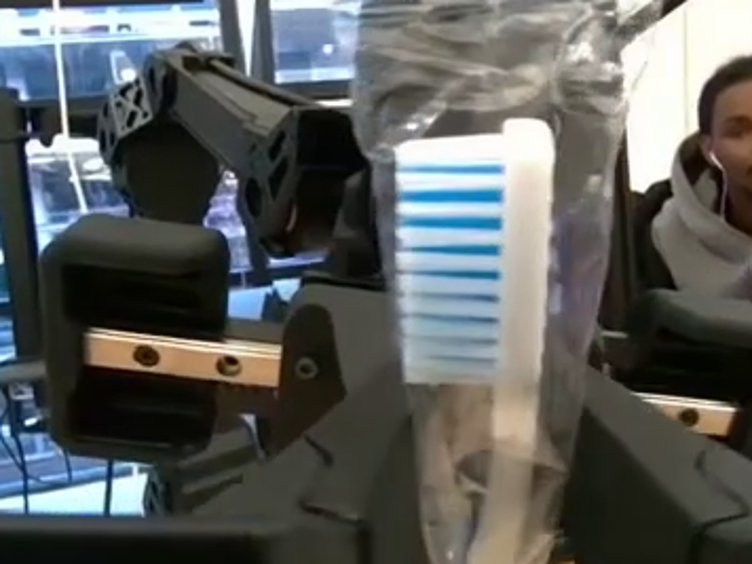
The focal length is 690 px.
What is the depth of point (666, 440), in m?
0.075
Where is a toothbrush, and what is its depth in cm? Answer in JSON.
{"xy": [476, 180], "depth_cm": 7.0}
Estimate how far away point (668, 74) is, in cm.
276.8
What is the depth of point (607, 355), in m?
0.178
